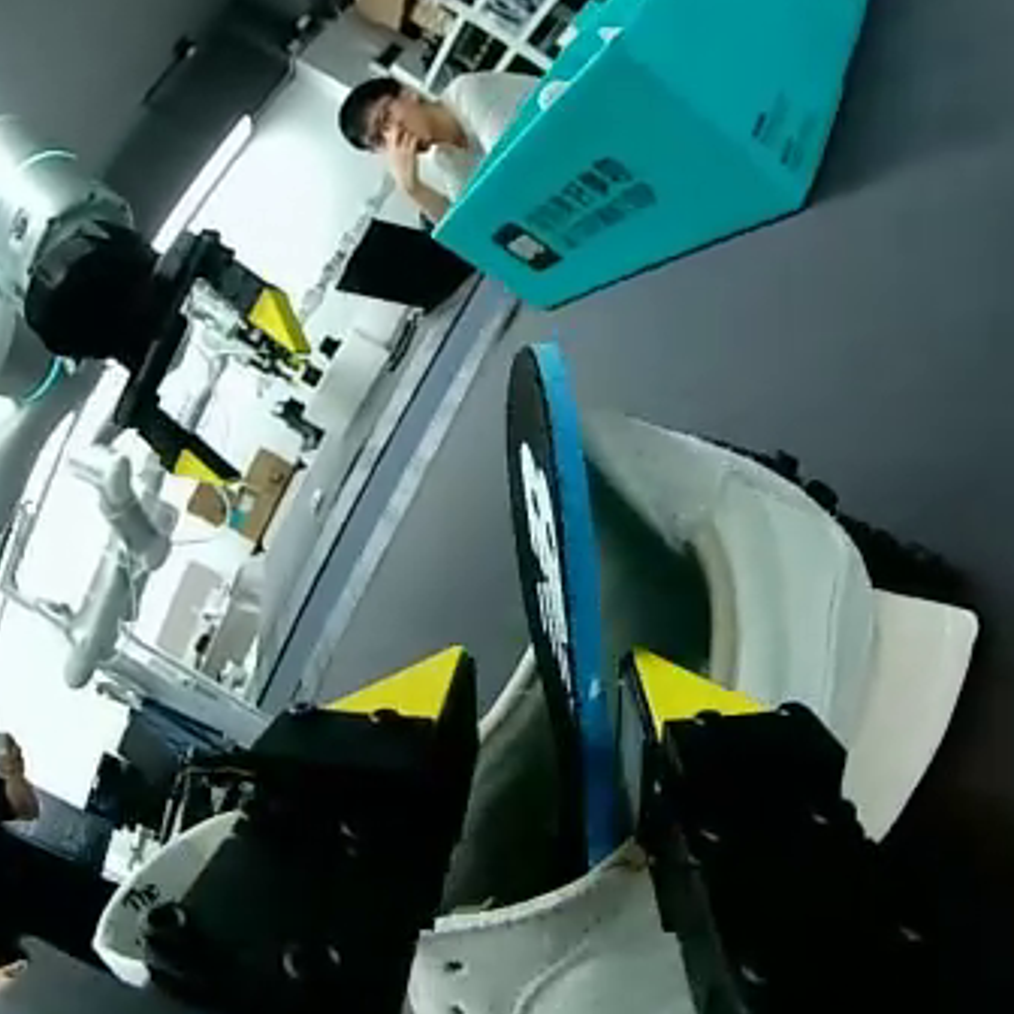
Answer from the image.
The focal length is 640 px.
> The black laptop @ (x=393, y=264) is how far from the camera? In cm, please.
135.9
